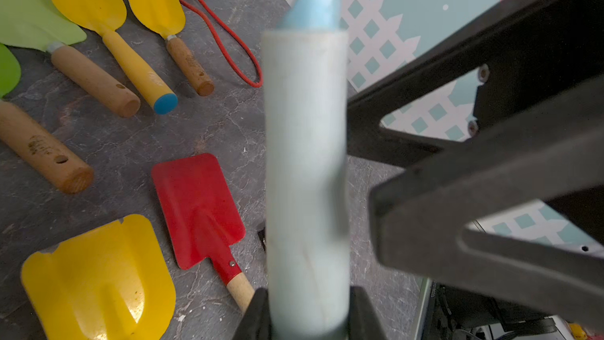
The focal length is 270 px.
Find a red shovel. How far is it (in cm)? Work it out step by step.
Location: (205, 227)
Opposite edges: (173, 246), (244, 225)
Apparent size = √((244 - 173)² + (246 - 225)²) = 74 px
Actual size ≈ 6.7 cm
Depth = focal length · actual size / apparent size = 270 · 6.7 / 74 = 24.4 cm
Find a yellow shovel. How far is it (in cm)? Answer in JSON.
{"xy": [100, 290], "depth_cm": 17.6}
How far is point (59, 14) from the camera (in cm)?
26.8
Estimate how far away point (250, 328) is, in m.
0.073
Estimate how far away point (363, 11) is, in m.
0.644
